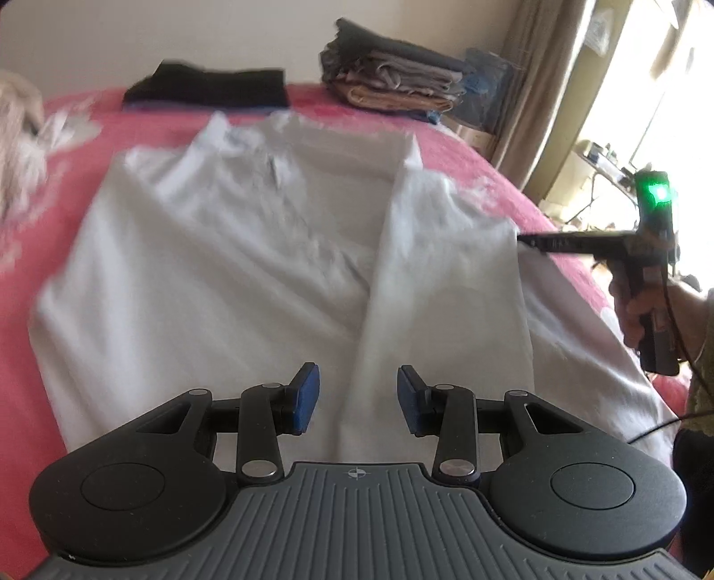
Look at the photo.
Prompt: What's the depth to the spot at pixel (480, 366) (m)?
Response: 0.191 m

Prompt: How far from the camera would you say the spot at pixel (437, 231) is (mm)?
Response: 272 mm

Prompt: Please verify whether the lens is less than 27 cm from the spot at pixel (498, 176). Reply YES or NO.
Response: NO

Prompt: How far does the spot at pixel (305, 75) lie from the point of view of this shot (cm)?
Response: 122.4 cm

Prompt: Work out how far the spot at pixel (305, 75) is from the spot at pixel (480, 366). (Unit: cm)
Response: 146.9 cm

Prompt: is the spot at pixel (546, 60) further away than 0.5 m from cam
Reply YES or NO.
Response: YES

